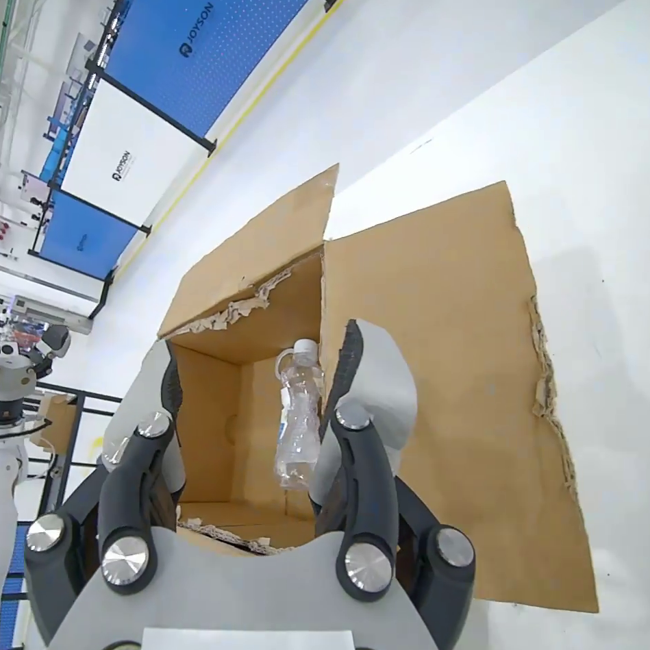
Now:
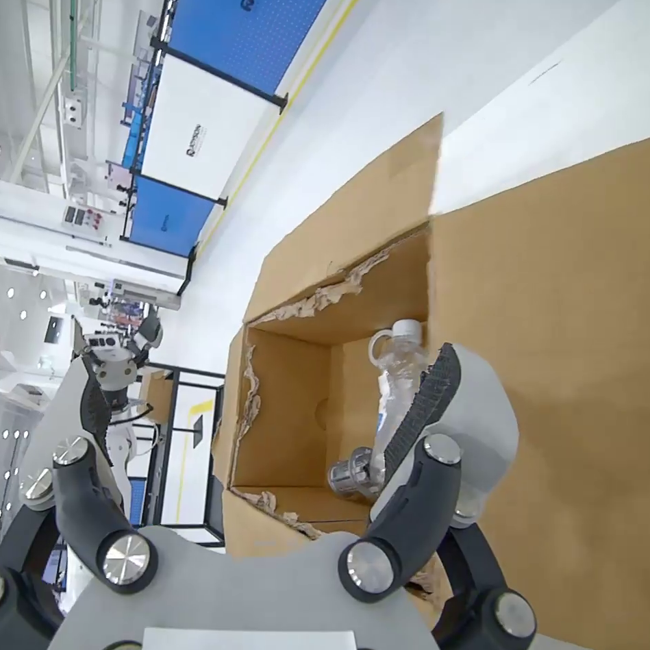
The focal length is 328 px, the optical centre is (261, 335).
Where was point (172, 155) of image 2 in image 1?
[96, 176]
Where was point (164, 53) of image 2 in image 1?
[98, 77]
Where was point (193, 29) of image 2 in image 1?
[132, 62]
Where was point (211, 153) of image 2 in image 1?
[138, 180]
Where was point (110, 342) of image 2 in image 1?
[7, 350]
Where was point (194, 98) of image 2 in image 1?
[127, 125]
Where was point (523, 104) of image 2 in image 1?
[406, 169]
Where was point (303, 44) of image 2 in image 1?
[238, 96]
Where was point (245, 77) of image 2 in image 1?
[181, 114]
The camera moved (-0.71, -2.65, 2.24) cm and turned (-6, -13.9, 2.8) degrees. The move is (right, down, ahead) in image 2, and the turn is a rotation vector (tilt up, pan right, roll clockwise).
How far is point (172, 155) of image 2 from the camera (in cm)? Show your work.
Match in image 1: (96, 176)
Lens distortion: small
With the camera's turn undone = (96, 176) rotated by (6, 13.9, -2.8) degrees = (173, 154)
Shift in x = 173 - 172 = 1 px, too small to triangulate
Depth: about 322.8 cm
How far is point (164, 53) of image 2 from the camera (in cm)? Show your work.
Match in image 1: (98, 77)
Lens distortion: too large to triangulate
Depth: about 242.4 cm
